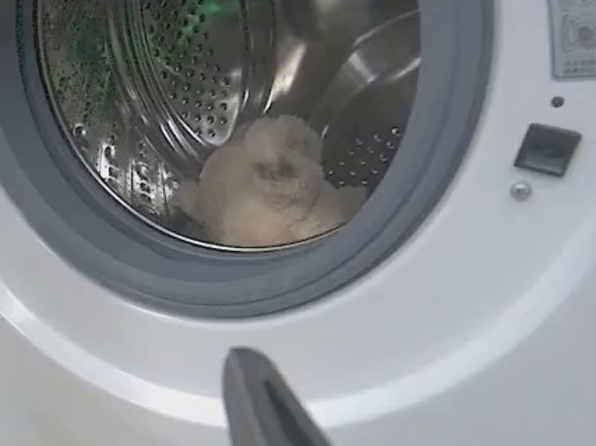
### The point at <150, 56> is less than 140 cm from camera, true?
yes

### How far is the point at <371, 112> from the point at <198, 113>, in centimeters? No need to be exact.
20 cm

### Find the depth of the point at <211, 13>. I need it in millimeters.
795 mm

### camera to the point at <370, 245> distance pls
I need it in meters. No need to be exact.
0.42 m

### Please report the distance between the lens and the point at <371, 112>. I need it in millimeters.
777 mm

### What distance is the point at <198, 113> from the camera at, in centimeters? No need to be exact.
84 cm

